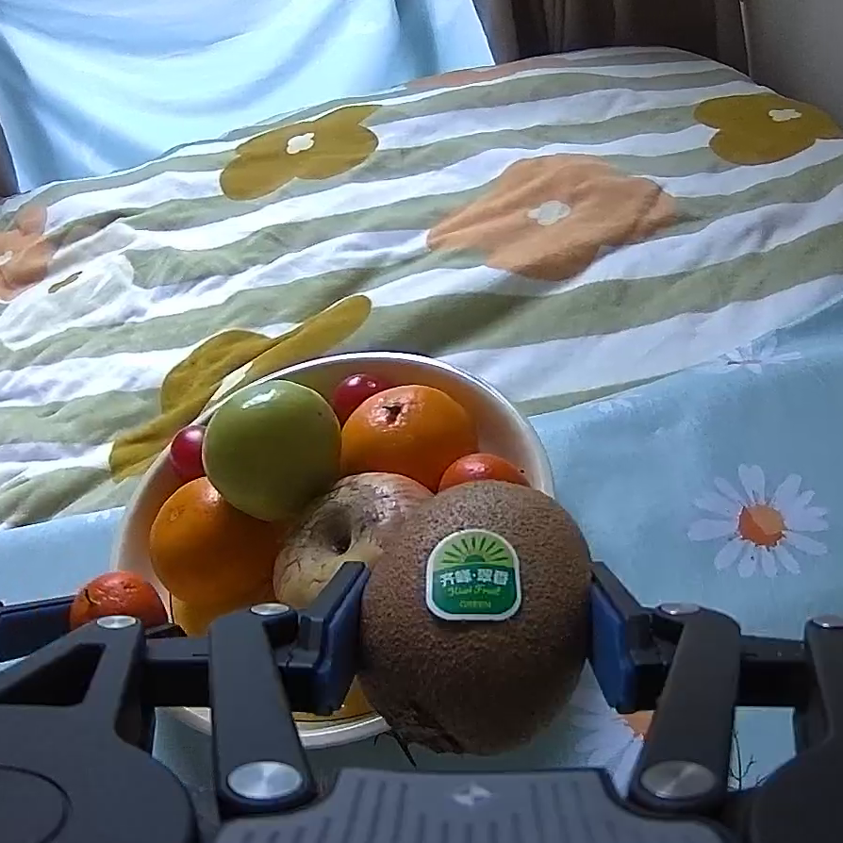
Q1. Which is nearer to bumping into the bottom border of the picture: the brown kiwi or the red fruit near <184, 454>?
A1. the brown kiwi

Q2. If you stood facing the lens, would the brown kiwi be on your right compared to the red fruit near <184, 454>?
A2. no

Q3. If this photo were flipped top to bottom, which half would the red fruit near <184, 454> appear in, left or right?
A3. left

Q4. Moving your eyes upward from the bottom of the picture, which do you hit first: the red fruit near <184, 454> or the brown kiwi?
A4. the brown kiwi

